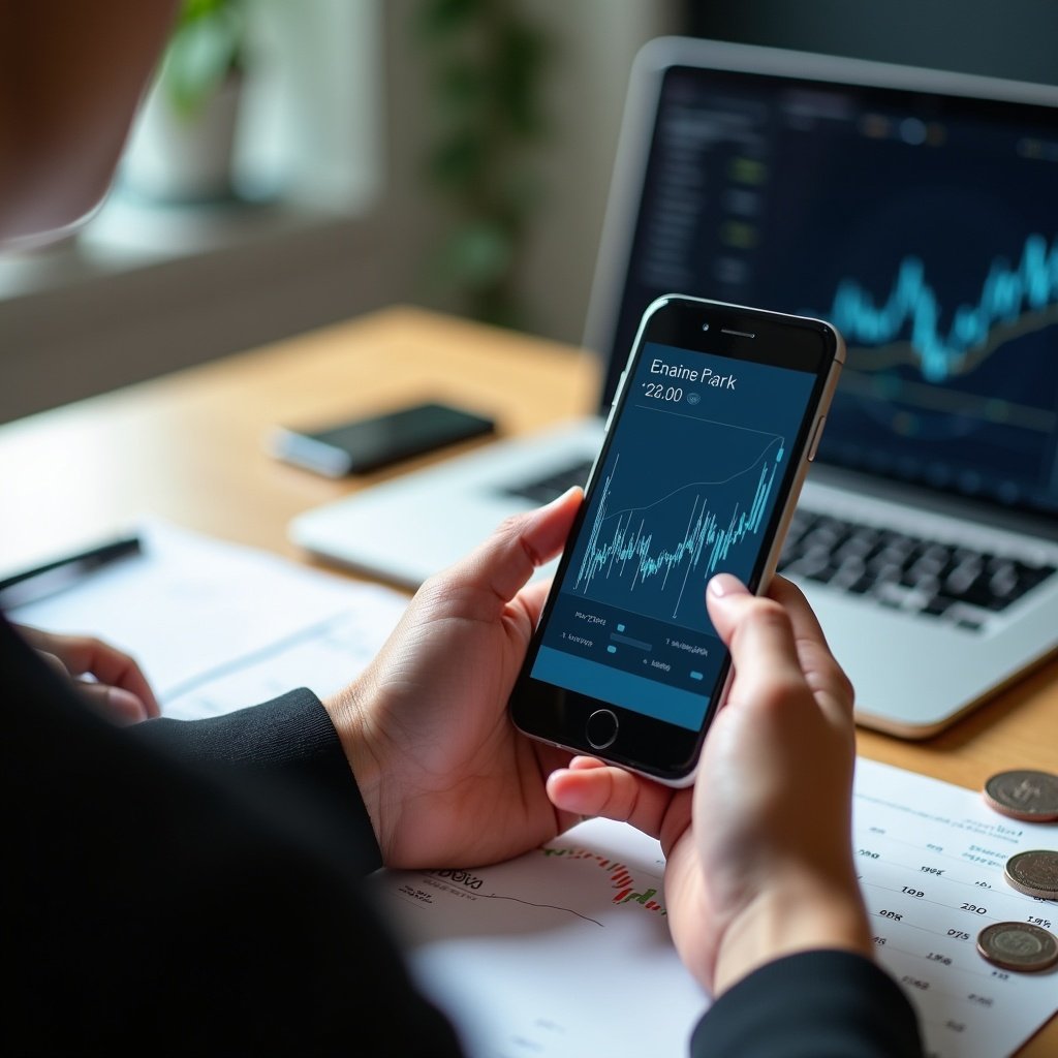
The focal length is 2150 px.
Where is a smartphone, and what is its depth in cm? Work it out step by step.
Pixel: (675, 531)
Opposite edges: (590, 751), (759, 311)
Size in pixels = √((759 − 590)² + (751 − 311)²) = 471 px
Physical size ≈ 13.4 cm
Depth = focal length × physical size ÷ size in pixels = 2150 × 13.4 ÷ 471 = 61.2 cm
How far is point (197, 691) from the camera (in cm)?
68.6
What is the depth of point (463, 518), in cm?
82.0
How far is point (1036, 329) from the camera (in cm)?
78.0
